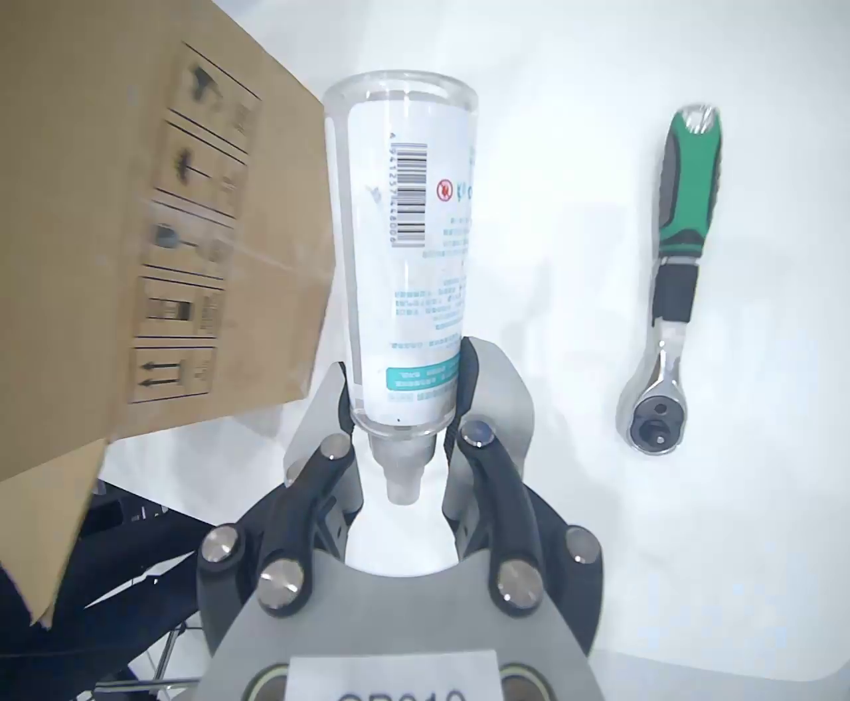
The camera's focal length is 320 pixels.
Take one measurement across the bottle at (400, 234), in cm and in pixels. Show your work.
Actual size ≈ 13.2 cm
Edge pixels: (400, 71), (400, 503)
Size in pixels = 503 - 71 = 432 px
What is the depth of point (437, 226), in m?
0.079
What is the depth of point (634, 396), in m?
0.192
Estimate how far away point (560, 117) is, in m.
0.207
